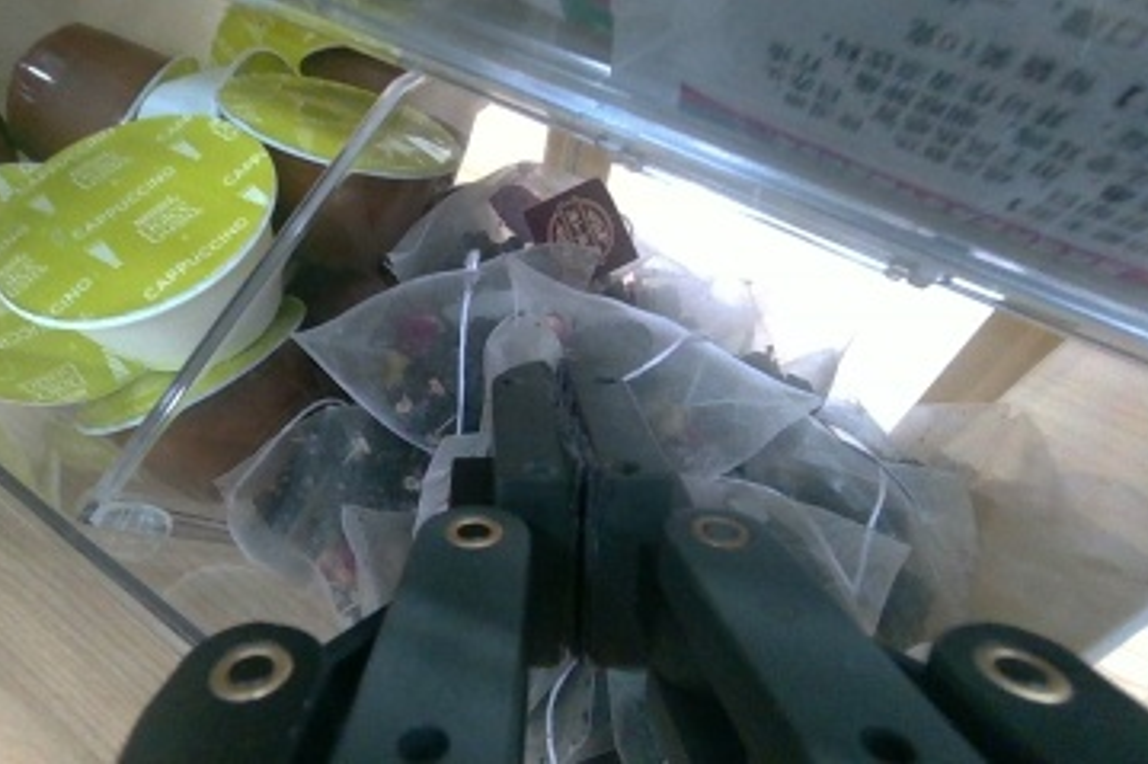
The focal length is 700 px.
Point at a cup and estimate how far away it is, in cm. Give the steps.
Pixel: (84, 71)
Edge pixels: (7, 115), (146, 48)
Span in the image = sqrt((146 - 7)^2 + (115 - 48)^2) = 154 px
Actual span ≈ 3.7 cm
Distance from the camera = focal length * actual span / span in the image = 700 * 3.7 / 154 = 16.8 cm
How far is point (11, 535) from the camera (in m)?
0.18
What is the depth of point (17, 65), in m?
0.17
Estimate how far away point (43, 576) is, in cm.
17.4
